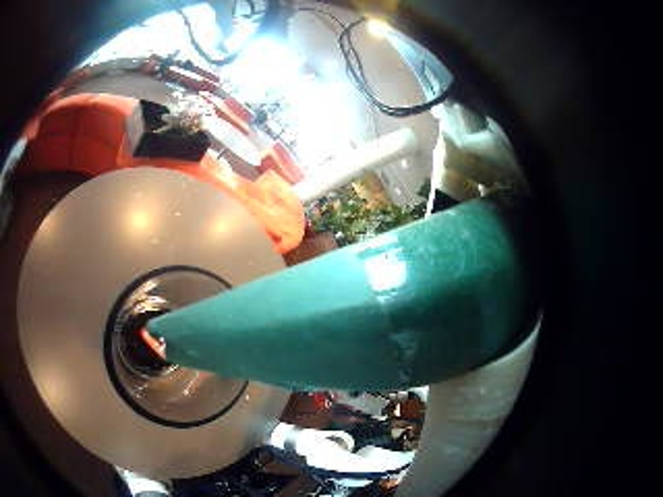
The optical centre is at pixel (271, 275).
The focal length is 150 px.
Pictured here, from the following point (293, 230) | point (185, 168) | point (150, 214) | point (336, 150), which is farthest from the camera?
point (336, 150)

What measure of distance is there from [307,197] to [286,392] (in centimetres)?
308.3

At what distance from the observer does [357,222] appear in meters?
1.841

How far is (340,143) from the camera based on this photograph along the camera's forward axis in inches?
136.45

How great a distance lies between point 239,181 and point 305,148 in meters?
4.298

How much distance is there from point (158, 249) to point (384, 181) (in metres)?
6.240

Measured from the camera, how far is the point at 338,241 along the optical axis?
502.9 cm

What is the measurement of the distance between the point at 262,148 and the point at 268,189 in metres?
2.985

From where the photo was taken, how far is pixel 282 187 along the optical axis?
222.1 centimetres

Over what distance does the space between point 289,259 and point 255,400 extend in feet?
7.320

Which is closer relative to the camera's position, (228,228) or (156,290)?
(156,290)

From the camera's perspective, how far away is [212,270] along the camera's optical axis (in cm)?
42.1

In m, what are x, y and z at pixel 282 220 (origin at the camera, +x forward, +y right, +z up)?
(1.764, 0.166, 0.654)

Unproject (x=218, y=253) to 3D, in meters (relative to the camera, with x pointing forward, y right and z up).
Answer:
(0.456, -0.152, 0.068)

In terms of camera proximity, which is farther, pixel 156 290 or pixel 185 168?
pixel 185 168

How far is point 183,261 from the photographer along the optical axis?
35.9 centimetres

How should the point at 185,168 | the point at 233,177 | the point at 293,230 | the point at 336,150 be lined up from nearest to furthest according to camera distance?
1. the point at 185,168
2. the point at 233,177
3. the point at 293,230
4. the point at 336,150

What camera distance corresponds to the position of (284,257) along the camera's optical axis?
94.66 inches

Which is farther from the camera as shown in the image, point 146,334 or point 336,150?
point 336,150

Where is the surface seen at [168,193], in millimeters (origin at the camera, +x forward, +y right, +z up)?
(371, -292, 241)

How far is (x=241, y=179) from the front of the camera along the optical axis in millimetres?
1368

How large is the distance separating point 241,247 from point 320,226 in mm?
2966

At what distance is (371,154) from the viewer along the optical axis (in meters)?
1.871
